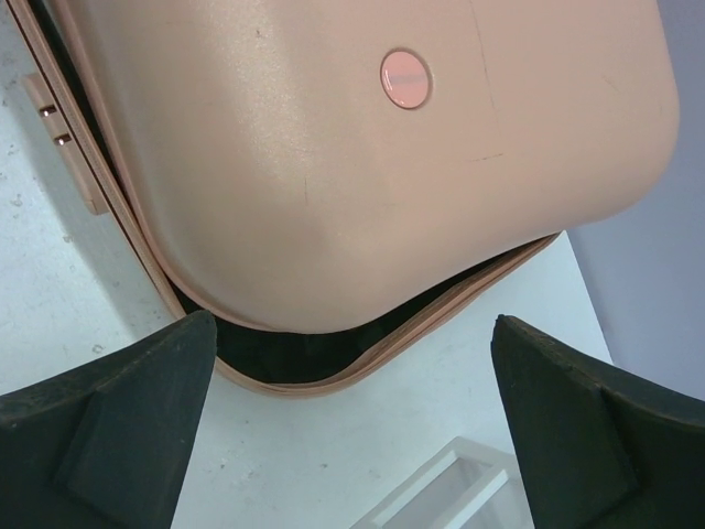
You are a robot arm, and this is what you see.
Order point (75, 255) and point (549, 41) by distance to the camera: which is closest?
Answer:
point (549, 41)
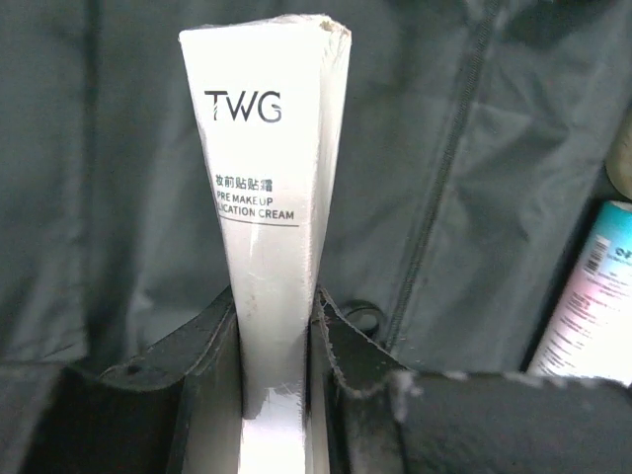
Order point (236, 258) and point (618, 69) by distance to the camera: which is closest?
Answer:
point (236, 258)
